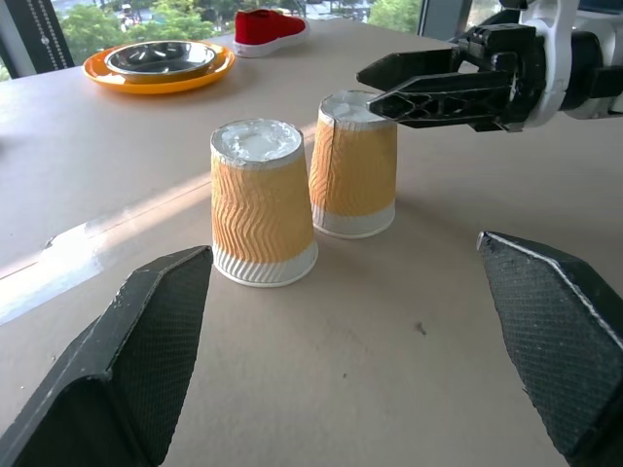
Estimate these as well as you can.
How much further away from here is the point at 384,192 than the point at 14,371 (mm)?
=> 79
From the camera's point of view, is the point at 505,38 or the point at 377,145 farther away?
=> point at 377,145
Is the point at 455,378 less than 100mm from the camera? Return a boolean.
=> False
What distance separates the point at 384,192 from the point at 14,371 (mm)?
=> 248
